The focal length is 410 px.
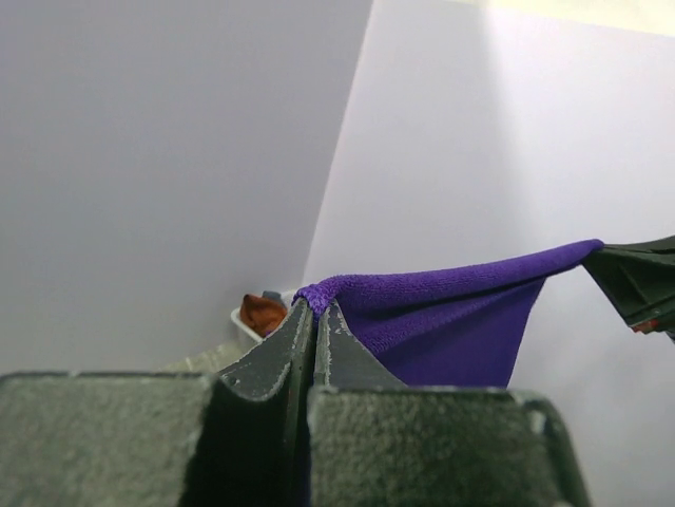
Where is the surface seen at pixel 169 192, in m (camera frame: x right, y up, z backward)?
(-0.301, 0.114, -0.742)

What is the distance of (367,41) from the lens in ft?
3.112

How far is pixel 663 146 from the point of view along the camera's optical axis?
0.653 meters

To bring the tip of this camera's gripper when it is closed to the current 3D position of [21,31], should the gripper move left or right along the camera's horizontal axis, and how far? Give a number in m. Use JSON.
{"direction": "left", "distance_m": 0.376}

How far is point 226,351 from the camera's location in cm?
102.5

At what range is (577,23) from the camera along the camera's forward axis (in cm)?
70.7

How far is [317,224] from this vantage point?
1.124 meters

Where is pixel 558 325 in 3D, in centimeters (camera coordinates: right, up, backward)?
(42.2, -13.2, -77.7)

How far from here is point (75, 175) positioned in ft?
2.006

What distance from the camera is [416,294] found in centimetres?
20.0

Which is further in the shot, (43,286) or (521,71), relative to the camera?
(521,71)

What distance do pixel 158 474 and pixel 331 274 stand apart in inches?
42.90

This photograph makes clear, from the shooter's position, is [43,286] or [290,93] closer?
[43,286]

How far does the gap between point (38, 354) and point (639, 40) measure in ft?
3.685

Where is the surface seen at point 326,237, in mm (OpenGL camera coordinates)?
(-26, 51, -1110)

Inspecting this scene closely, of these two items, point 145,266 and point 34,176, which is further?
point 145,266

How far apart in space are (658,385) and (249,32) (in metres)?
0.931

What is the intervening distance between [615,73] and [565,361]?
516mm

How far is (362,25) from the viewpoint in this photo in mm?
921

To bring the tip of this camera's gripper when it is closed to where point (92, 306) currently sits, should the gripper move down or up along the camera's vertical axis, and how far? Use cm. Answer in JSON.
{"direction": "down", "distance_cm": 7.3}

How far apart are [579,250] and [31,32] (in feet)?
2.173

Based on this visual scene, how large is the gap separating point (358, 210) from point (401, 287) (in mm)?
851

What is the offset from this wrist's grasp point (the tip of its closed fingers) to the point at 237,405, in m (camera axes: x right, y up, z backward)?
(-0.004, 0.003, 0.108)

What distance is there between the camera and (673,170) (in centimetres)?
64.9

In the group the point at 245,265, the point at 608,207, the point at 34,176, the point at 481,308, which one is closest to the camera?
the point at 481,308

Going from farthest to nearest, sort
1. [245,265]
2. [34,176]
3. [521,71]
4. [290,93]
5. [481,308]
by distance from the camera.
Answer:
[245,265] → [290,93] → [521,71] → [34,176] → [481,308]

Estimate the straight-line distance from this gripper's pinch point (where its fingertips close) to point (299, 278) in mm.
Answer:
1029
